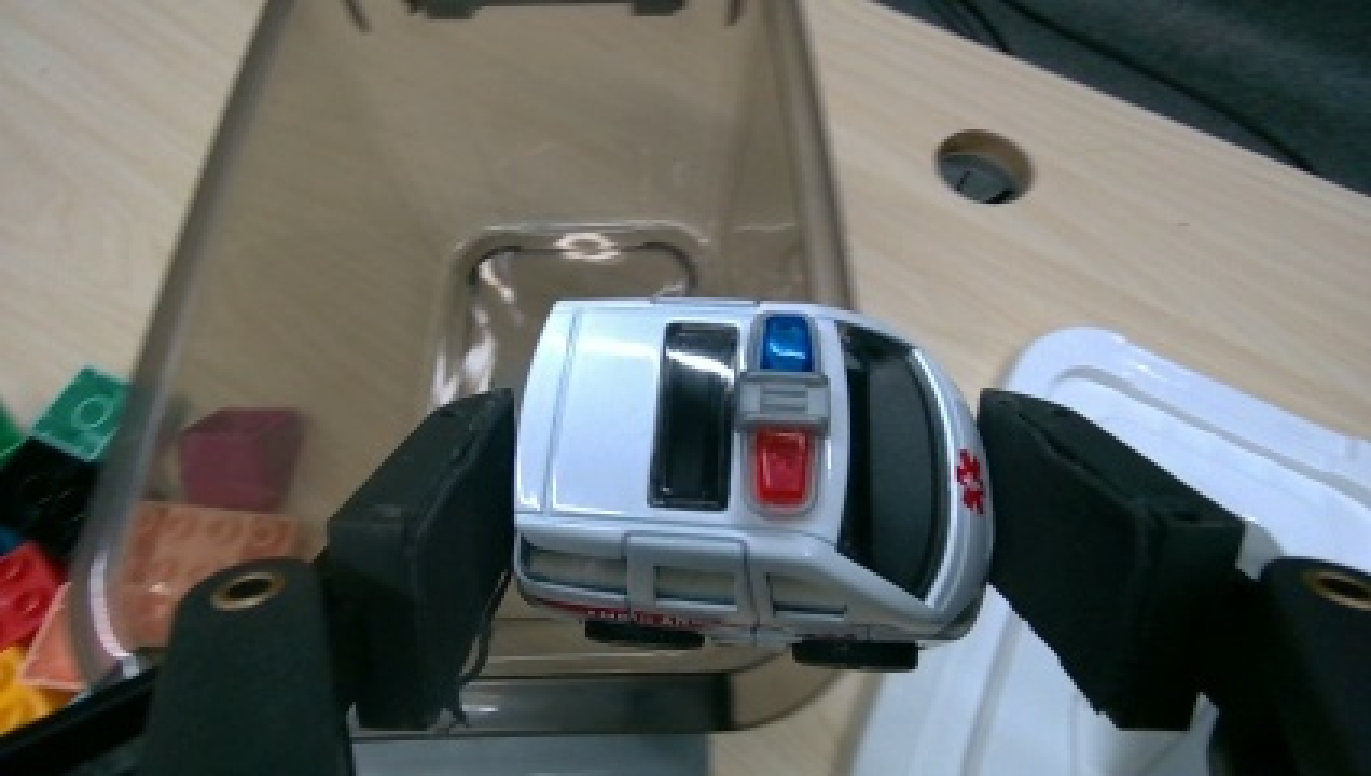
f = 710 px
toward the white toy car, the camera-relative depth direction for the green brick at pixel <79, 425>: closer
Horizontal centring requires the green brick at pixel <79, 425> to move toward the right.
Left/right direction to push the white toy car to the green brick at pixel <79, 425>: left.
